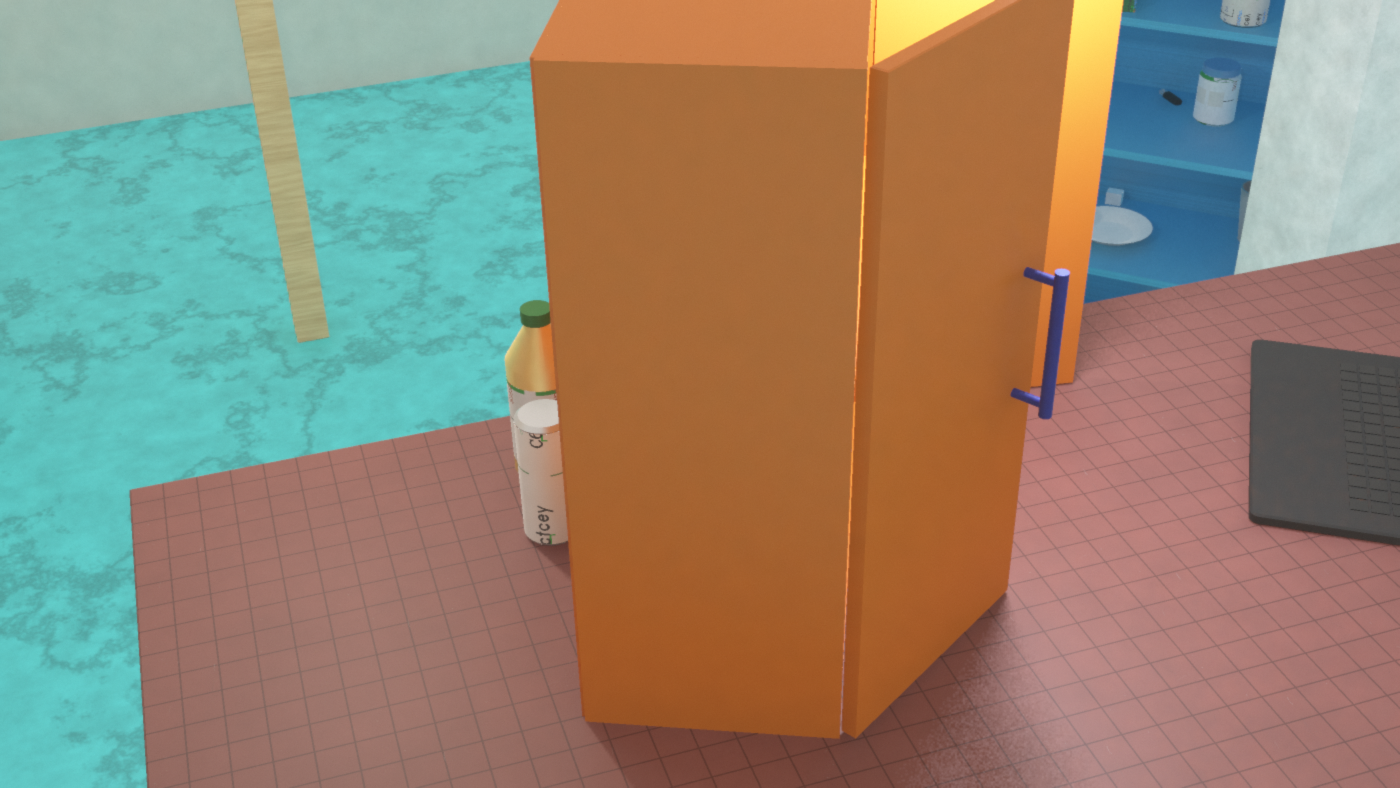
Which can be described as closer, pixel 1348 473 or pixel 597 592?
pixel 597 592

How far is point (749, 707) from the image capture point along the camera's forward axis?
4.246 ft

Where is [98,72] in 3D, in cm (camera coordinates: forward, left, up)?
(415.0, 153.5, 82.1)

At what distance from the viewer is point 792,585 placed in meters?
1.22

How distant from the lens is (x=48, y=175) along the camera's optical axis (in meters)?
3.98

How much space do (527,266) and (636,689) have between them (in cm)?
234.2

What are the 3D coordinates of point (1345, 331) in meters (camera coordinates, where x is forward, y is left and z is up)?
(1.802, -0.715, 0.069)

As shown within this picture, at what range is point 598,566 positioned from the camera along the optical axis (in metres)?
1.23

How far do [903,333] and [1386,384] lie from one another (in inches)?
31.85

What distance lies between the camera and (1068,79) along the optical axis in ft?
5.00

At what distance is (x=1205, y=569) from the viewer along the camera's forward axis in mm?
1468

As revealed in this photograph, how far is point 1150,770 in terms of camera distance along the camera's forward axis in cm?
126.8

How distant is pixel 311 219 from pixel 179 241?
297mm

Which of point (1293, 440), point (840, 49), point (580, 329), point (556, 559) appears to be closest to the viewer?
point (840, 49)

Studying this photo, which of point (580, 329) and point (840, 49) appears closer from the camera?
point (840, 49)

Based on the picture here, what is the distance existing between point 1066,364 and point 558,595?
608 millimetres

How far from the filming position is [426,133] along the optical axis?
4.15m

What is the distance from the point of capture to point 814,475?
3.807 feet

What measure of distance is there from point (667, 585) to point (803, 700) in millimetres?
152

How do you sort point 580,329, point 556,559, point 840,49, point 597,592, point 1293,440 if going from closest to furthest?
point 840,49 < point 580,329 < point 597,592 < point 556,559 < point 1293,440

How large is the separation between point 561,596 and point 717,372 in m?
0.41

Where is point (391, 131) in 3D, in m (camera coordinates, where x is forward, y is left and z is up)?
(4.161, 0.790, 0.672)
